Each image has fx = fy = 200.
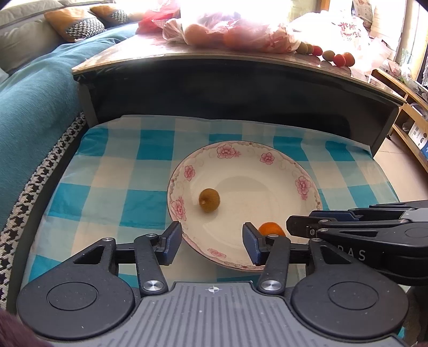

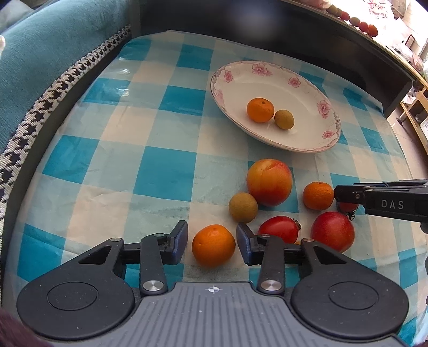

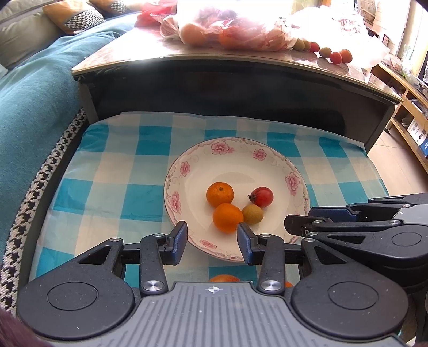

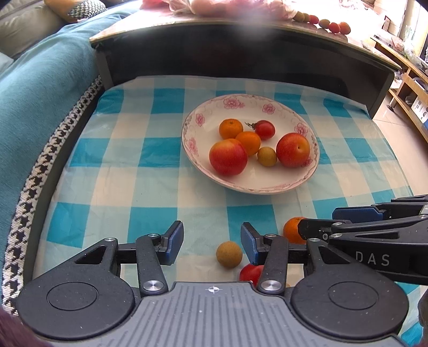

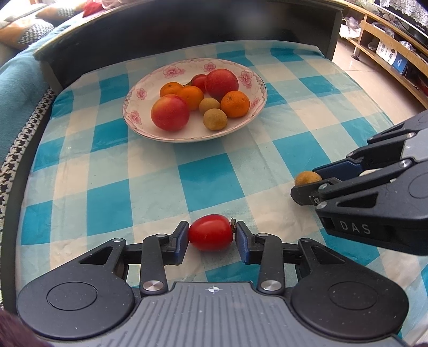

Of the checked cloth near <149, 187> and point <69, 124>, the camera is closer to the checked cloth near <149, 187>.
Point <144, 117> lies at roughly 0.241 metres from the camera.
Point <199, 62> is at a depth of 0.280 metres.
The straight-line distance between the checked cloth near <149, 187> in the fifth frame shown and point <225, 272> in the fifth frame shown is 0.114 metres.
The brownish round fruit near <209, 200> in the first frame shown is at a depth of 0.228 metres.
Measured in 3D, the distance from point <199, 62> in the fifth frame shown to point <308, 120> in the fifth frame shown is 0.191 metres.
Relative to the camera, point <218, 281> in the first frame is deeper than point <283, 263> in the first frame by 0.114 metres.
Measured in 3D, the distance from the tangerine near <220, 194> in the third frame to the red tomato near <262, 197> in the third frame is 0.053 metres.
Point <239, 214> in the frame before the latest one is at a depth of 0.227 metres.
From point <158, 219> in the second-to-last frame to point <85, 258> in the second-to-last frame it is 0.147 metres.
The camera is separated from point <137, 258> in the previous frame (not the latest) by 0.080 metres.
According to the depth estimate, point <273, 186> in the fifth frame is 0.196 metres from the camera.
